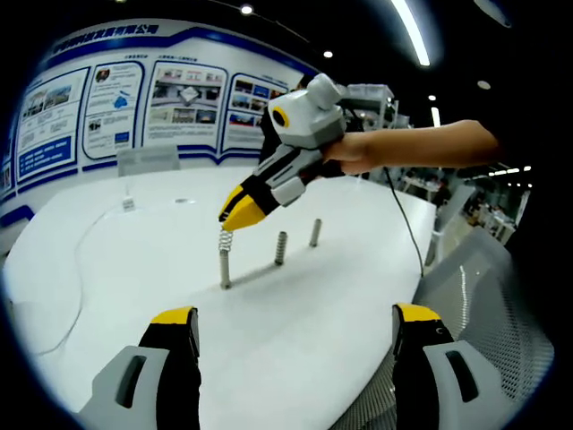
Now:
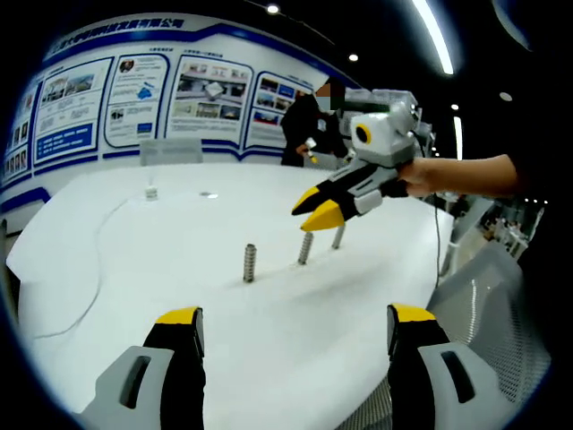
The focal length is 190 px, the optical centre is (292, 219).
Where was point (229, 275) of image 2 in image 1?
[207, 280]
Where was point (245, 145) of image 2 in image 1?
[222, 148]
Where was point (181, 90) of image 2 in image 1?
[156, 97]
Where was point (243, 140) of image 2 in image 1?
[219, 143]
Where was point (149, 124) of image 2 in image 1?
[127, 134]
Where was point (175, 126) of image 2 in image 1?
[152, 134]
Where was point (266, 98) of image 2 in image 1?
[241, 99]
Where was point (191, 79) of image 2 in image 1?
[166, 85]
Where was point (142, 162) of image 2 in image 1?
[120, 173]
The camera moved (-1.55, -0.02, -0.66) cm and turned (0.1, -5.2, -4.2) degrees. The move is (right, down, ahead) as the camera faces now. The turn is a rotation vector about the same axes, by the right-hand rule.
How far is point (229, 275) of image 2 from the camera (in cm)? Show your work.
In image 1: (207, 280)
Lens distortion: too large to triangulate
Depth by eye ≈ 25.7 cm
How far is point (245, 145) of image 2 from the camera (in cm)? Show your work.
In image 1: (222, 148)
Lens distortion: too large to triangulate
Depth by eye ≈ 228.5 cm
